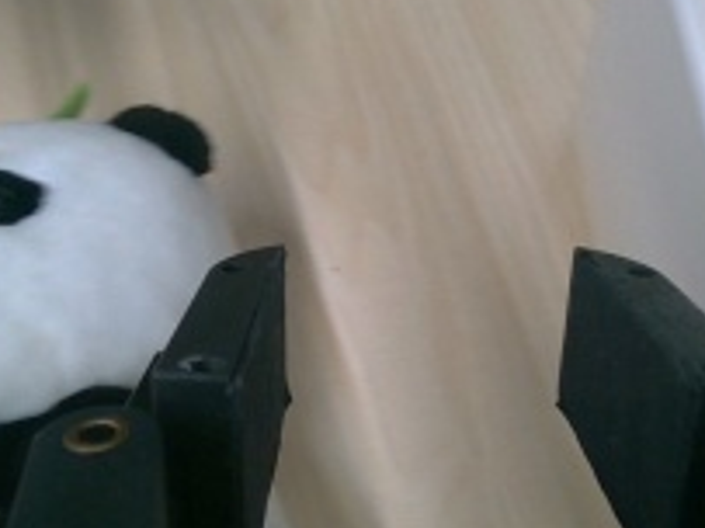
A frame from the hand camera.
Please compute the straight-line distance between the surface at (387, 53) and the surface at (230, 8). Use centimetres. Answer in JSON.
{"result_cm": 7.6}
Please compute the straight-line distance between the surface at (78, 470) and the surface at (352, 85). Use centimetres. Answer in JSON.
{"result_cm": 27.0}
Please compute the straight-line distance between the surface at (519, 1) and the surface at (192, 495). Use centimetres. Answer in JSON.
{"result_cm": 29.0}
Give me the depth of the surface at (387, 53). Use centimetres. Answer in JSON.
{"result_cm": 31.8}
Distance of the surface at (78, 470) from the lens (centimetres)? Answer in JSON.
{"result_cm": 6.3}
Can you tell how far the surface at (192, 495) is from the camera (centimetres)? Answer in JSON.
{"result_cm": 7.4}
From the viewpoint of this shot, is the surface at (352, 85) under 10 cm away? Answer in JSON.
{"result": false}
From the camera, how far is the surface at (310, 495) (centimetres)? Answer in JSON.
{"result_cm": 26.6}
